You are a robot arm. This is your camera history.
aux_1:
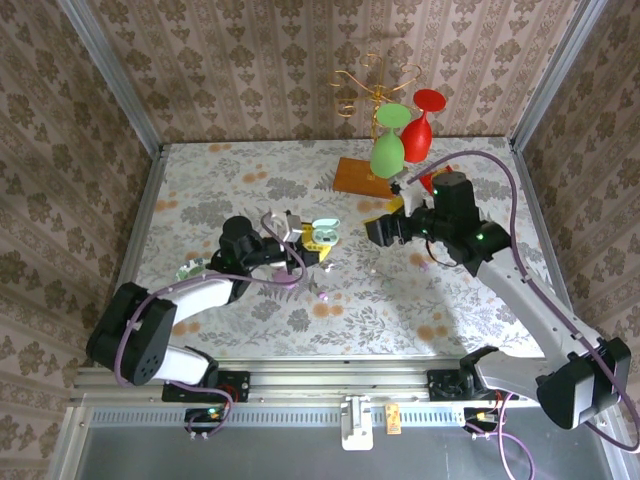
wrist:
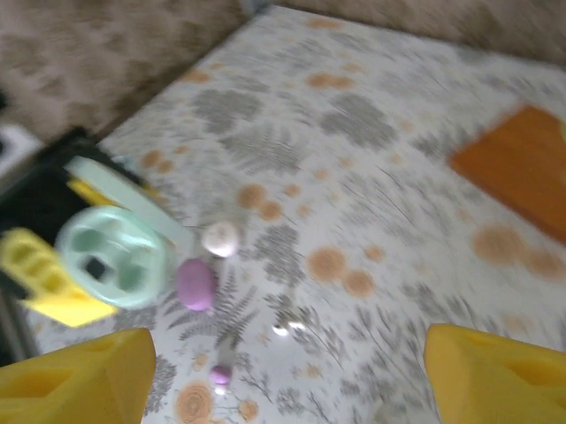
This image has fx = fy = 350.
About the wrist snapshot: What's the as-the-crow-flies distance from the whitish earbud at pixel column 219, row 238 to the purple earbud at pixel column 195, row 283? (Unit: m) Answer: 0.062 meters
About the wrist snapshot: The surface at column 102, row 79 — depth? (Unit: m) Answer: 0.672 meters
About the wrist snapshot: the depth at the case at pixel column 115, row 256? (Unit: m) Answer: 0.165 meters
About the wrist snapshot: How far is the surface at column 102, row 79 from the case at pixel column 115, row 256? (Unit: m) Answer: 0.643 meters
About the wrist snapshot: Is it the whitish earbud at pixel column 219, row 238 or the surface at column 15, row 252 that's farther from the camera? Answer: the whitish earbud at pixel column 219, row 238
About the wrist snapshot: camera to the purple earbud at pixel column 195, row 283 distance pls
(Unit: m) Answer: 0.385 meters
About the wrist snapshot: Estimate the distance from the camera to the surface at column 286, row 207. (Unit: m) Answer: 0.441 meters
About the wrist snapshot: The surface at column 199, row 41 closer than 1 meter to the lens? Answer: yes
